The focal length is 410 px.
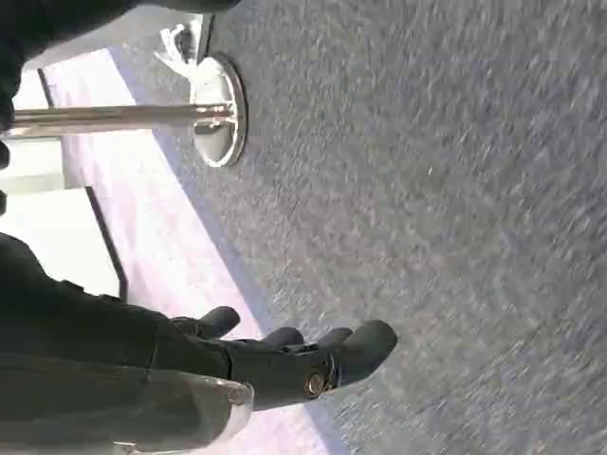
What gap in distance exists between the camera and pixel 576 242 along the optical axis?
523 millimetres

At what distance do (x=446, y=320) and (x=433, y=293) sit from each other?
49mm

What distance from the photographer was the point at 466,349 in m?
0.68

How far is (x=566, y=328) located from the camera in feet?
1.81

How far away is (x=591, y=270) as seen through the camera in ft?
1.69

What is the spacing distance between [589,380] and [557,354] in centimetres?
4.4

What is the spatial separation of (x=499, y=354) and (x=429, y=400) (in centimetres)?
18.7

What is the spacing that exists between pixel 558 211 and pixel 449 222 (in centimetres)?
15.8

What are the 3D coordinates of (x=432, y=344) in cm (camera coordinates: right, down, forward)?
(22.4, 20.6, 72.9)

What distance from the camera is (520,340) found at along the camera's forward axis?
602mm

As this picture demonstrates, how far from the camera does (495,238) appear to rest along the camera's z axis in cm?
60.3

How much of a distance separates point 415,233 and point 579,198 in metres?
0.25

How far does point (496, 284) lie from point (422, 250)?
0.436 feet

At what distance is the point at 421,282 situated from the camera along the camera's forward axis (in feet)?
2.38

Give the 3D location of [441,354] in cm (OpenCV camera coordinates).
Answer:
(23.7, 22.0, 71.8)

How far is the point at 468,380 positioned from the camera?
68.3 cm

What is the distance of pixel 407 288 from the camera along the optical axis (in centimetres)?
75.5

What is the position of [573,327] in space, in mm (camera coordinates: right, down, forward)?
(348, 130, 544)
